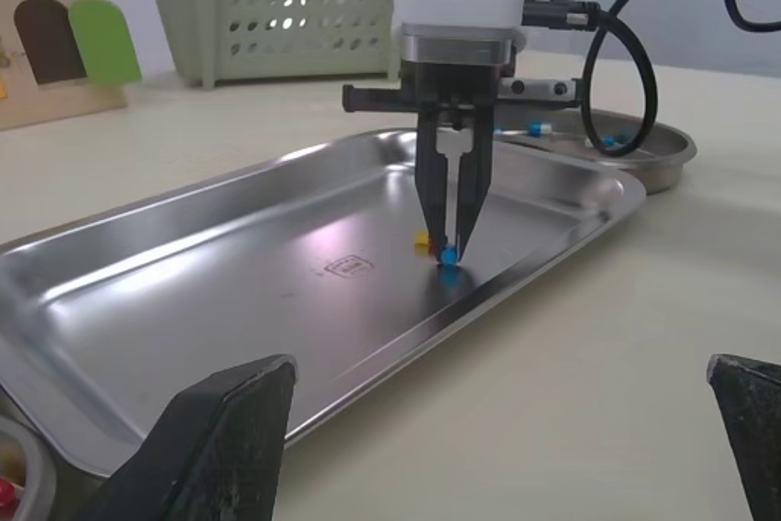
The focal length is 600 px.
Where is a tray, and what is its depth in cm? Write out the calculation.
Pixel: (98, 316)
Edges: (5, 389), (642, 185)
Span in the image = sqrt((642 - 5)^2 + (389 - 185)^2) = 669 px
Real span ≈ 28.9 cm
Depth = focal length * real span / span in the image = 600 * 28.9 / 669 = 25.9 cm
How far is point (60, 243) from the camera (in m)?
0.279
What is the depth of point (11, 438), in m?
0.166
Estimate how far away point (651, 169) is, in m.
0.361
